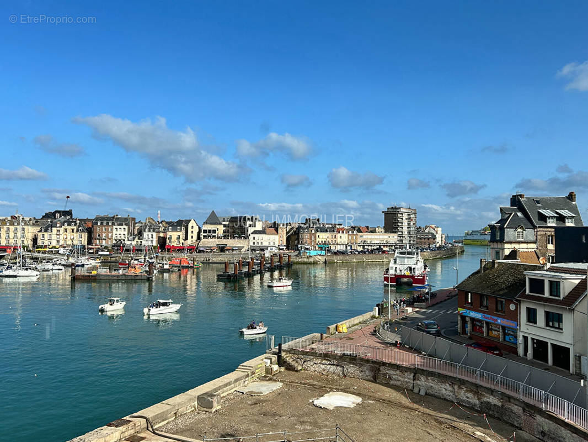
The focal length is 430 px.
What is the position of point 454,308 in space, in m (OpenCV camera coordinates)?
(19.37, 10.50, 52.47)

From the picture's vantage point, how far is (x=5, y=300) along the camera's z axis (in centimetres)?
6806

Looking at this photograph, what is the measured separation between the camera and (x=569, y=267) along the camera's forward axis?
31562mm

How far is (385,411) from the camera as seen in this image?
2473cm

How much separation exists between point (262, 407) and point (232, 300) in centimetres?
4689

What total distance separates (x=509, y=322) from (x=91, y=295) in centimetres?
6760

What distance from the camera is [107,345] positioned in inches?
1700

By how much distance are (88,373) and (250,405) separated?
16548 mm

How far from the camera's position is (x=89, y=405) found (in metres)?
28.7

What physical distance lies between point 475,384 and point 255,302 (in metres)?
48.5

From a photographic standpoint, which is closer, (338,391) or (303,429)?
(303,429)

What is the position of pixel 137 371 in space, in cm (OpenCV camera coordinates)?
(-1271, 1222, 3528)

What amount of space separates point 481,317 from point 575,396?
13315mm

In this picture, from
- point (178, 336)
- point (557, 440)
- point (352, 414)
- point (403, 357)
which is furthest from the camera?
point (178, 336)

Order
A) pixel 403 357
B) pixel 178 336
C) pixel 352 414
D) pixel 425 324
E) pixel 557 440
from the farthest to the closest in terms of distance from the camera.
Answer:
pixel 178 336, pixel 425 324, pixel 403 357, pixel 352 414, pixel 557 440

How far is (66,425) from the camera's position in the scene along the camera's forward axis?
1027 inches

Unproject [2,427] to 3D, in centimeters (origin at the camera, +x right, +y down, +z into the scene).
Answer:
(-1723, 1221, 2566)

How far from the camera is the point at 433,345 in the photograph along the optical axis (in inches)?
1214

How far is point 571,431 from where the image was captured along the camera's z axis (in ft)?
64.8

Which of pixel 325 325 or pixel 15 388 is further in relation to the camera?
pixel 325 325

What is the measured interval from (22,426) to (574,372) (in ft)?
108

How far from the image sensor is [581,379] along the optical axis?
2486cm

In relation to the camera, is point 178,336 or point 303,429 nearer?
point 303,429
